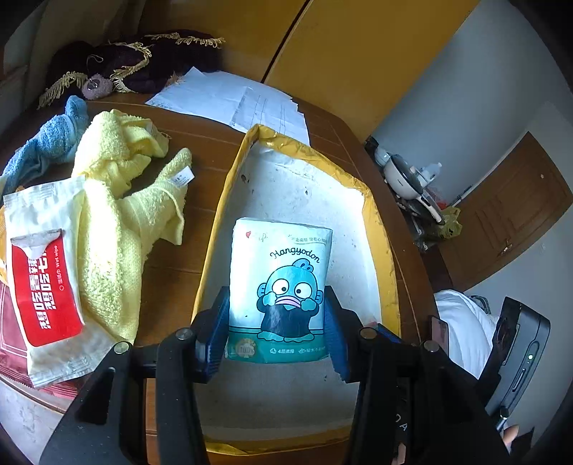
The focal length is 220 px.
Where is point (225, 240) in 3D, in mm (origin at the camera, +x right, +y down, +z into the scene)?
(-43, 5, 187)

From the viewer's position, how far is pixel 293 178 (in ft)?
0.910

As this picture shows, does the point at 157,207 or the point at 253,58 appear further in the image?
the point at 253,58

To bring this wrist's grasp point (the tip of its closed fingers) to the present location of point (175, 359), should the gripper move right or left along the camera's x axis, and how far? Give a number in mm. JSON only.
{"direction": "left", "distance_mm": 33}

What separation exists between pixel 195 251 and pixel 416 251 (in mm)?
385

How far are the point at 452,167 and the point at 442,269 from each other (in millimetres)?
1180

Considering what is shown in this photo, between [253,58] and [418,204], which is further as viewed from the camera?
[418,204]

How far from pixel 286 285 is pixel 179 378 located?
0.212ft

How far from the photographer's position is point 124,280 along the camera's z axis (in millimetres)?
101

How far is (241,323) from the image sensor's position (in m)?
0.098

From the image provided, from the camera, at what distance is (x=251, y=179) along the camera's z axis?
243 millimetres

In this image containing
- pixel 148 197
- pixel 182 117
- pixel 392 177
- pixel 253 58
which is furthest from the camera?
pixel 392 177

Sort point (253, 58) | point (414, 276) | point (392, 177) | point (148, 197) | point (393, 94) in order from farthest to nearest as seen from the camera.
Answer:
1. point (392, 177)
2. point (393, 94)
3. point (253, 58)
4. point (414, 276)
5. point (148, 197)

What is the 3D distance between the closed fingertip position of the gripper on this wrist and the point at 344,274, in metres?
0.127

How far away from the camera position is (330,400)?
14.5 centimetres

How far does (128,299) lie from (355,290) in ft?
0.699

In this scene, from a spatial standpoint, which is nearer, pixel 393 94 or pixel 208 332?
pixel 208 332

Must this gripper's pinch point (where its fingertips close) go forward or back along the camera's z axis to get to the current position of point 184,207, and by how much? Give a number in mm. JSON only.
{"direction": "forward", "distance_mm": 62}

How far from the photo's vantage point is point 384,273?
0.225 m

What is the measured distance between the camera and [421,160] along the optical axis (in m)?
1.489

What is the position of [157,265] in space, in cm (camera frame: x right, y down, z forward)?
(-9.1, 2.4, 15.2)

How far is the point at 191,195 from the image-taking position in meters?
0.203

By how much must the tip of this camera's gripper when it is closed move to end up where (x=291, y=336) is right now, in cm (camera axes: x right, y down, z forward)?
(0.8, 1.4, -3.3)

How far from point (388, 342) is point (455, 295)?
1.145m

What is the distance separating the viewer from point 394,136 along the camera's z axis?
1.320m

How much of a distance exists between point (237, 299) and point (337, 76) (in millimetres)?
659

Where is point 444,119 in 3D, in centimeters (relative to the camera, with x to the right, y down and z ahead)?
(129.4, -88.0, 114.1)
